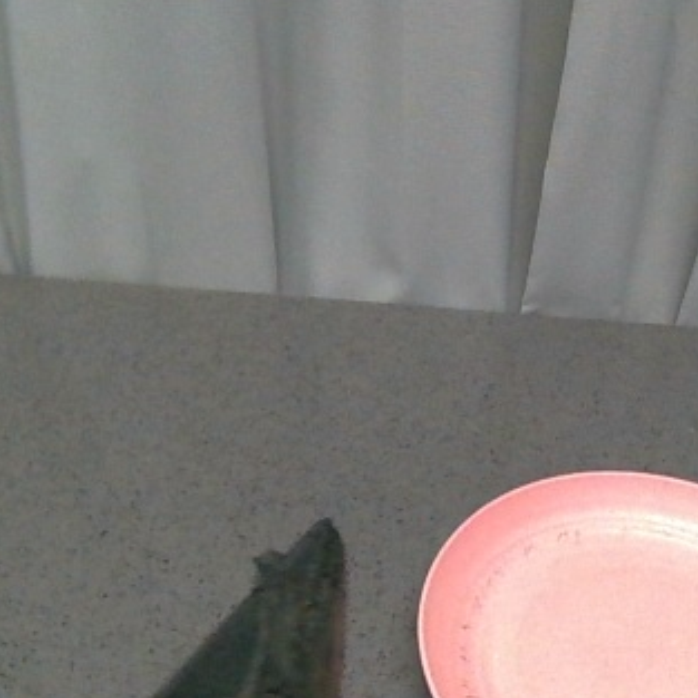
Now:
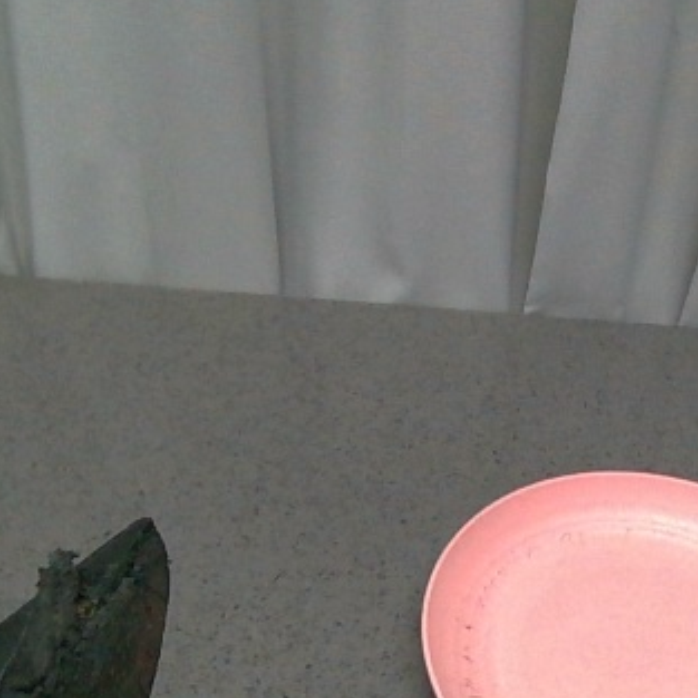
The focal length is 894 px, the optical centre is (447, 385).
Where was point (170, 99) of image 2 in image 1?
[167, 97]
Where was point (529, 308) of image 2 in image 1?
[526, 307]
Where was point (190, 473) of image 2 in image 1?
[187, 473]
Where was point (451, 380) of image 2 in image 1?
[448, 379]
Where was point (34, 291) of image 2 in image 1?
[31, 289]
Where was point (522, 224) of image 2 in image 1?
[520, 223]
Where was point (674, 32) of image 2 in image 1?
[672, 31]
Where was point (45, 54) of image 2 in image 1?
[42, 52]
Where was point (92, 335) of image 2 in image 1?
[89, 334]
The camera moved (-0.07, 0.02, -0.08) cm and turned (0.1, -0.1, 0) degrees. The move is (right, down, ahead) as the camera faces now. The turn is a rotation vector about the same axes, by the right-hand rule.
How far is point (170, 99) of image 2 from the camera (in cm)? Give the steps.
Same point in image 1: (167, 97)
Lens distortion: small
With the camera's turn undone = (167, 97) rotated by (-0.1, 0.1, 0) degrees = (169, 99)
Disparity in x = 169 - 170 = -1 px, too small to triangulate
Depth ≈ 64.4 cm
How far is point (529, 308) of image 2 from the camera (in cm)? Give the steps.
Same point in image 1: (526, 307)
Lens distortion: small
With the camera's turn undone = (526, 307) rotated by (-0.1, 0.1, 0) degrees = (528, 309)
Disparity in x = 528 - 529 = -1 px, too small to triangulate
Depth ≈ 72.5 cm
